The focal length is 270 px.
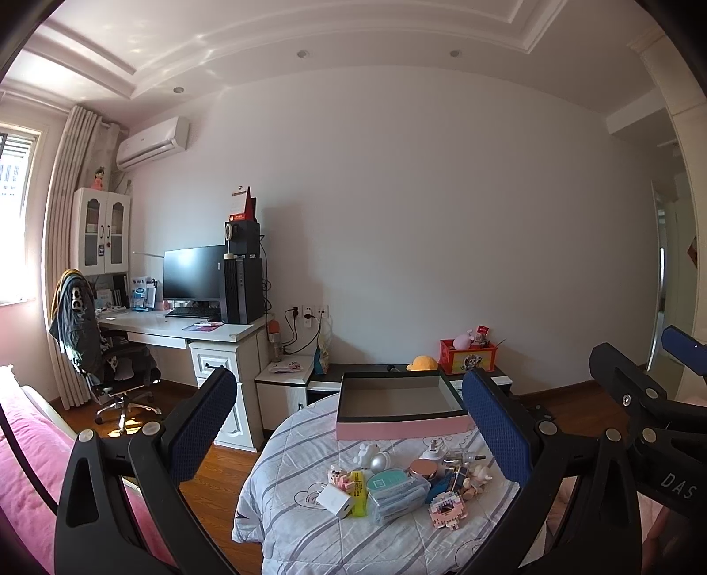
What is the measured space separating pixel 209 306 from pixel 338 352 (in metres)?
0.943

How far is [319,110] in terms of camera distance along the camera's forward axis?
1642 millimetres

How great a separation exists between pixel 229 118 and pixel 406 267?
70.09 inches

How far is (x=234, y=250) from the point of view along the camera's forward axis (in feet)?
4.797

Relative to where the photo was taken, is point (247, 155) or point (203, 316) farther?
point (247, 155)

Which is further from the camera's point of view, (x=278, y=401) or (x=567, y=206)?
(x=567, y=206)

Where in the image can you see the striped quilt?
(309, 530)

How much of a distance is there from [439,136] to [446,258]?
0.865 meters

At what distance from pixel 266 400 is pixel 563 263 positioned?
7.472ft

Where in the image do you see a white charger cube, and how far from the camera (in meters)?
(336,500), 0.311 meters

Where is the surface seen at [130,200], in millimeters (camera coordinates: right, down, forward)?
(-2010, -837, 1826)

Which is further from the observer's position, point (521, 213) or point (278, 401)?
point (521, 213)

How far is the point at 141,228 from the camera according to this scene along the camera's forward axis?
72.20 inches

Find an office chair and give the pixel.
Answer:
[106,354]

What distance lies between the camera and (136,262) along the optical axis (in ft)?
6.134

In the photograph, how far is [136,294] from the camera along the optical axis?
1817 millimetres

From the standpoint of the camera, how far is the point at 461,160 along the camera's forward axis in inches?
63.11

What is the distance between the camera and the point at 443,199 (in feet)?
5.373

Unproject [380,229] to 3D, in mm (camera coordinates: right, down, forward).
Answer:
(207, -389, 1684)

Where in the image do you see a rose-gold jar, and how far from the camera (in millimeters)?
(423, 468), 351 millimeters

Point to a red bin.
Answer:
(469,355)

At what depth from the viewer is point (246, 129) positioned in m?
1.691
